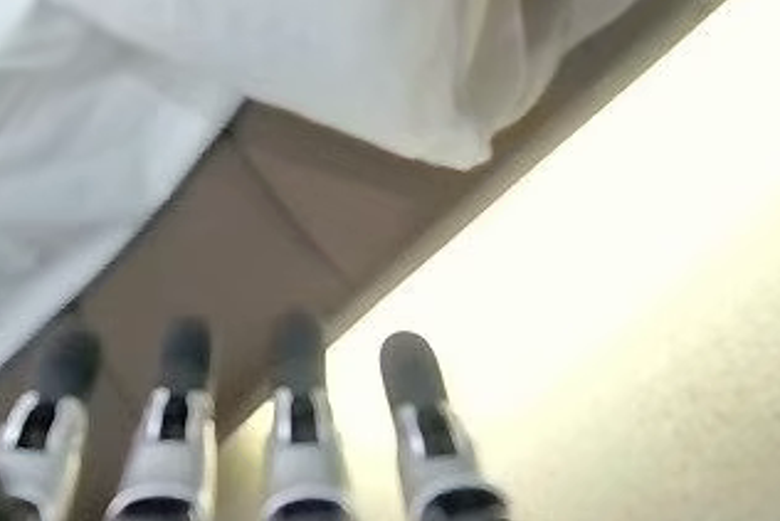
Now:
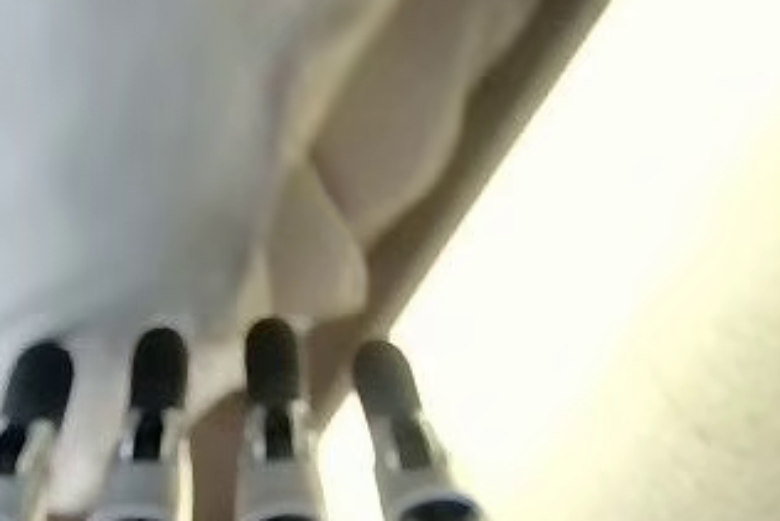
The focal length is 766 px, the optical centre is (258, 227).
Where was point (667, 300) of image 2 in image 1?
[700, 278]
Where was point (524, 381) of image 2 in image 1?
[553, 318]
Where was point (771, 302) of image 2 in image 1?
out of view
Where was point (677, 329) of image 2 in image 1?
[700, 305]
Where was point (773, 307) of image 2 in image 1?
out of view
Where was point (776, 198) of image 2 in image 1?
out of view
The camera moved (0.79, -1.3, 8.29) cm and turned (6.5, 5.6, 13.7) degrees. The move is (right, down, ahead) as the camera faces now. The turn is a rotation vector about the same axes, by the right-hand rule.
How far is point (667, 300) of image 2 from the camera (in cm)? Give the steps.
In image 1: (700, 278)
Lens distortion: too large to triangulate
Estimated depth ≈ 45.7 cm
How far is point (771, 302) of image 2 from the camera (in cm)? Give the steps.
In image 1: out of view, so can't triangulate
Estimated depth ≈ 43.3 cm
